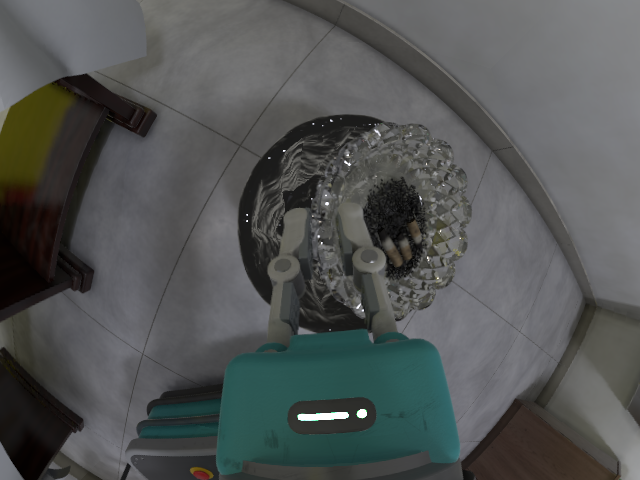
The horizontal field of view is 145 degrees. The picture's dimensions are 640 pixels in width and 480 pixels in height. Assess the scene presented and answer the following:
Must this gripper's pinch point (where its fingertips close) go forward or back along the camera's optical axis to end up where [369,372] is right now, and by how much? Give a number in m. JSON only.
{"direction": "back", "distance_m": 0.068}

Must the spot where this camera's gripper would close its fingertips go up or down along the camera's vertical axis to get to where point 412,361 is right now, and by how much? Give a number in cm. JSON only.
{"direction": "down", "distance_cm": 3.2}

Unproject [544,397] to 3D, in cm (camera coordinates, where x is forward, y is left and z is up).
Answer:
(91.0, -140.5, -98.5)

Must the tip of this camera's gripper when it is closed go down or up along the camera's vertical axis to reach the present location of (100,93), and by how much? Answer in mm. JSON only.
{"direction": "up", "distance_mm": 250}

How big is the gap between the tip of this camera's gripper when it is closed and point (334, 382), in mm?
78

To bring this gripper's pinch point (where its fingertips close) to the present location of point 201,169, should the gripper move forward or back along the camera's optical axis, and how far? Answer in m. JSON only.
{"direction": "forward", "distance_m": 0.384}

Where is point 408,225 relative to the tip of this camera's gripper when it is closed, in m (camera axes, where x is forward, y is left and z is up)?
(0.032, -0.053, 0.005)

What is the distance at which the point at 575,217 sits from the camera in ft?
1.864

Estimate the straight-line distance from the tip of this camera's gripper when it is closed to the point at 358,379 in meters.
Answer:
0.078

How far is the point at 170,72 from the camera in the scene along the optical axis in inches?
17.80

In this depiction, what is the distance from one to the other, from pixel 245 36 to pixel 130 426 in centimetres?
125.1

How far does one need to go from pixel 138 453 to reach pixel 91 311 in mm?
404

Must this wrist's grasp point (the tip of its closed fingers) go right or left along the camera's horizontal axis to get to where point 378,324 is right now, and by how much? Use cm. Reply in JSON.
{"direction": "right", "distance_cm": 1.7}

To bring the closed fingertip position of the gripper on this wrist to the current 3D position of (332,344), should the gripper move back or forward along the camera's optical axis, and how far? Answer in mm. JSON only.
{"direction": "back", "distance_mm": 58}

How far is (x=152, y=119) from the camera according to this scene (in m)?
0.449

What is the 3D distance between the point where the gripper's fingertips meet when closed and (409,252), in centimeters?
6.4

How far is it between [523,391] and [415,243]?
4.982 ft

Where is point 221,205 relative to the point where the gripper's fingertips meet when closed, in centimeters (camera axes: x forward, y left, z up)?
(40.3, 21.8, 7.2)

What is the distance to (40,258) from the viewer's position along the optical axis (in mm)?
308

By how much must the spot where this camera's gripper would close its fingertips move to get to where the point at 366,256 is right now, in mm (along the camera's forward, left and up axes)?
(-26, -15, -10)
